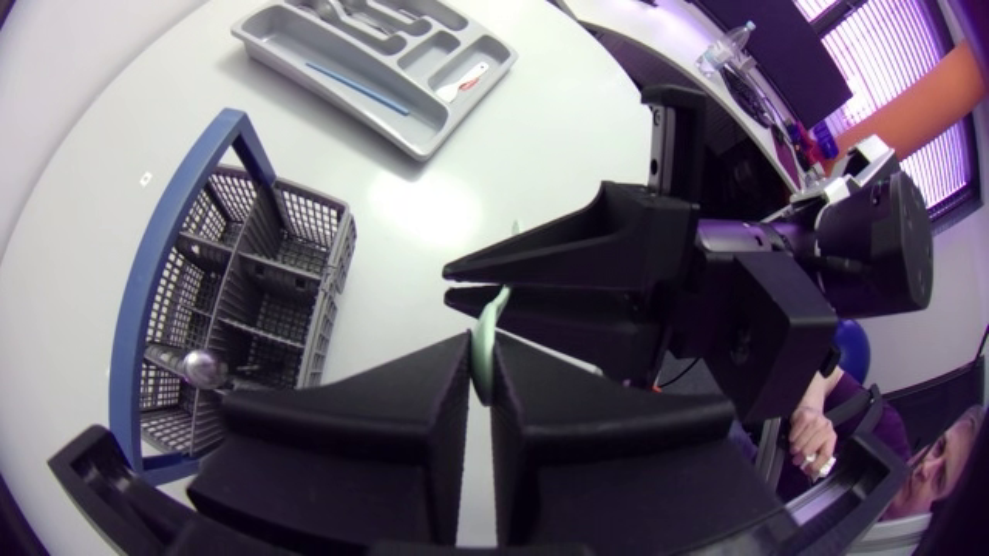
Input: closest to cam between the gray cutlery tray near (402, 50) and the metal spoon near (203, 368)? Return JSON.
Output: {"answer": "metal spoon"}
